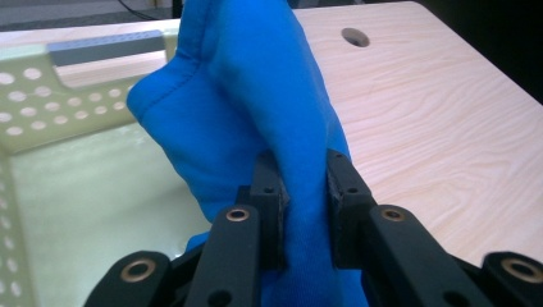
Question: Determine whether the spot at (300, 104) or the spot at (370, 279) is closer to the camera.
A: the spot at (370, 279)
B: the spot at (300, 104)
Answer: A: the spot at (370, 279)

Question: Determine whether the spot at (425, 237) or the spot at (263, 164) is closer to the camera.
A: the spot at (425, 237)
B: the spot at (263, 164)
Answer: A: the spot at (425, 237)

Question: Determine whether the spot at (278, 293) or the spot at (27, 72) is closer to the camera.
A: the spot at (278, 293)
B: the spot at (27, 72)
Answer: A: the spot at (278, 293)

